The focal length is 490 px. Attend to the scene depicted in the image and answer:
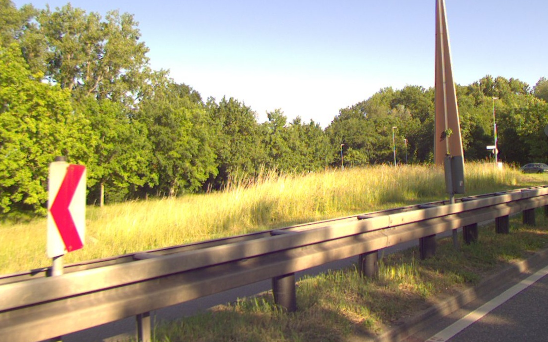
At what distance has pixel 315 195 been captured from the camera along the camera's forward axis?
13947 mm

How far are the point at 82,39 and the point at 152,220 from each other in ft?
220

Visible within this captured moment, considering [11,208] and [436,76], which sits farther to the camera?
[11,208]

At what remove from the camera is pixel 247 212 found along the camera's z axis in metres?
11.4

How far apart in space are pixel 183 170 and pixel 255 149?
1183cm

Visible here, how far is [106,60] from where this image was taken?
224 feet

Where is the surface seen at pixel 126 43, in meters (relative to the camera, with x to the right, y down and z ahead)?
(-23.27, -19.44, 76.43)

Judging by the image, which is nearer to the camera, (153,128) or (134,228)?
(134,228)

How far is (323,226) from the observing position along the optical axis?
33.9 ft

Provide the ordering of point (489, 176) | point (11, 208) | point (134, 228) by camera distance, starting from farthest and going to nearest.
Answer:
point (11, 208), point (489, 176), point (134, 228)

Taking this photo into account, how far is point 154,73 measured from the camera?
257 ft

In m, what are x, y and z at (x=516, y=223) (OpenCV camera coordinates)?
(4.34, 0.90, 8.77)

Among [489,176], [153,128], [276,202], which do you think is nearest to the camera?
[276,202]

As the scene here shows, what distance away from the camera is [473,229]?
848cm

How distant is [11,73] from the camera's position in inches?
1503

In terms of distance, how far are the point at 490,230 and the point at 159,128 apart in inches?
2141

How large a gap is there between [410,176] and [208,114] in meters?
51.0

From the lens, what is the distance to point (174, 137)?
58.9m

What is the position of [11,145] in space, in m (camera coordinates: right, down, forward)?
(-19.43, -1.82, 36.42)

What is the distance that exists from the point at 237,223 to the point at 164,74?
71982mm

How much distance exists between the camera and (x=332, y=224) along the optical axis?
10.6 metres

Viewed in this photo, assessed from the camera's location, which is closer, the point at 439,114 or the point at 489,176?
the point at 489,176

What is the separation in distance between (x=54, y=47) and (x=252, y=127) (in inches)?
1157
